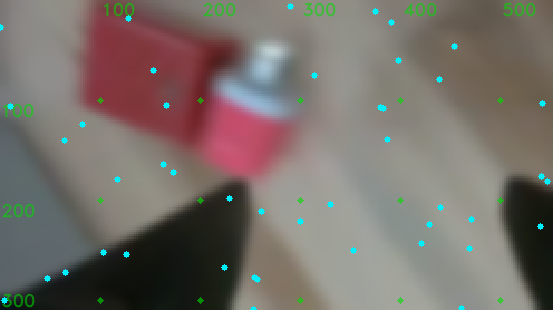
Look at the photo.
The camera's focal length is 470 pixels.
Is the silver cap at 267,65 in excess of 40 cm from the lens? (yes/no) no
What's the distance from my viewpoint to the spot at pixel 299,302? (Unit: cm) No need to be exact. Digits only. 23
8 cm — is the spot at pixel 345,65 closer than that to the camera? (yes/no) no
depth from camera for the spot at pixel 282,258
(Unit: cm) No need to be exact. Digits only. 22
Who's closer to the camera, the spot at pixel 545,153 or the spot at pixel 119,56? spot at pixel 545,153
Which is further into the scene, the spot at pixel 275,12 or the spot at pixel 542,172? spot at pixel 275,12
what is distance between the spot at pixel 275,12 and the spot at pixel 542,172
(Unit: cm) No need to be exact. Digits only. 12
